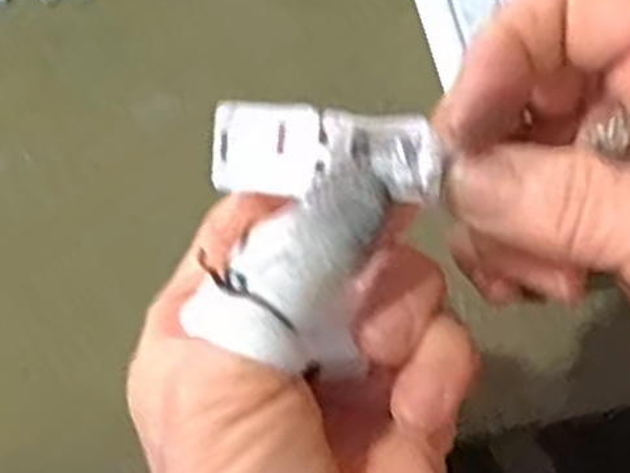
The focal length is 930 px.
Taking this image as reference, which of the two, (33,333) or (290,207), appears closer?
(290,207)

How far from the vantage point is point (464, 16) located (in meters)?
0.334

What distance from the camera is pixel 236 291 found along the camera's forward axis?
0.185 m

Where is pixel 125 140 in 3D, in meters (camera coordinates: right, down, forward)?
(-0.070, -0.035, 0.347)

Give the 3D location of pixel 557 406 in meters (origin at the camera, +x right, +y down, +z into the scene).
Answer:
(0.082, 0.058, 0.311)

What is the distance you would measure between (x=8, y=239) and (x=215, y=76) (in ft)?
0.319

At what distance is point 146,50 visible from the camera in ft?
1.183

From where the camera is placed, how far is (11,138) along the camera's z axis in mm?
343

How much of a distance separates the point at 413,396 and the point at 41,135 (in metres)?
0.203

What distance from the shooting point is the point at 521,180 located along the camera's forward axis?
0.197 meters

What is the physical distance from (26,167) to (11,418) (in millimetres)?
90

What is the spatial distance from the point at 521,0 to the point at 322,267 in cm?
7.2

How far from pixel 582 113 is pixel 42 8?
22.6 centimetres

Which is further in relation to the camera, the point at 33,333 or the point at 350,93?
the point at 350,93

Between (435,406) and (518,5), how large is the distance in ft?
0.287

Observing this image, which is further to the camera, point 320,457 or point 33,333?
point 33,333

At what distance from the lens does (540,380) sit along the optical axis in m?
0.311

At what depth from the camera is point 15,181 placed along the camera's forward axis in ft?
1.110

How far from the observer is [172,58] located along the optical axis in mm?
360

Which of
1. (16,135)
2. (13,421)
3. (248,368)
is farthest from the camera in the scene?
(16,135)

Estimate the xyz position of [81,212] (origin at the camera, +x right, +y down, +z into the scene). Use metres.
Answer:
(-0.084, -0.008, 0.337)

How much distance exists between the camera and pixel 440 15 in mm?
337

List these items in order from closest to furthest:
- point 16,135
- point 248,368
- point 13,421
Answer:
point 248,368 < point 13,421 < point 16,135
